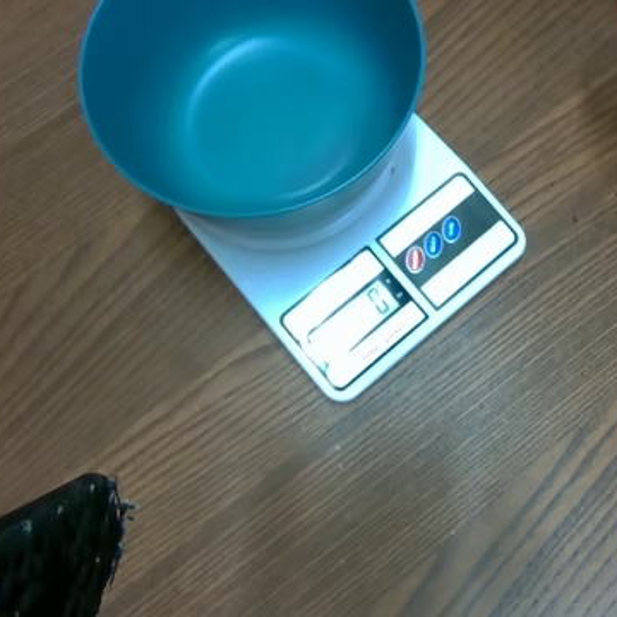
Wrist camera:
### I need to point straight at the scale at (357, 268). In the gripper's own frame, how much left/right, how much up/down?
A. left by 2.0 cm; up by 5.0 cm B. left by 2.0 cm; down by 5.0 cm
B

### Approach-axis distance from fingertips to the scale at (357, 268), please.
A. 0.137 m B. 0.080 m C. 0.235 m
C

